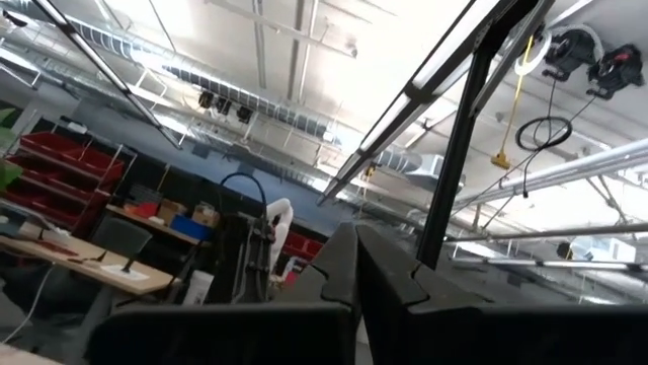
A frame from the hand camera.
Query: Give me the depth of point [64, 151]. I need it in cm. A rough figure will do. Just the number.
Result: 457
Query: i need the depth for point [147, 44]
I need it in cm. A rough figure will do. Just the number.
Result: 360
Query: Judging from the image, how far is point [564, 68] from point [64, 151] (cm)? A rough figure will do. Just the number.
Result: 577
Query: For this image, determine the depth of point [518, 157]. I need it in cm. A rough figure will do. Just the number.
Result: 304
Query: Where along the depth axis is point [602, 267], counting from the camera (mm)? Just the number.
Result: 3517
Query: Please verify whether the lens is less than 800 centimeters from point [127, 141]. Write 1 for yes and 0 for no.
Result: 1
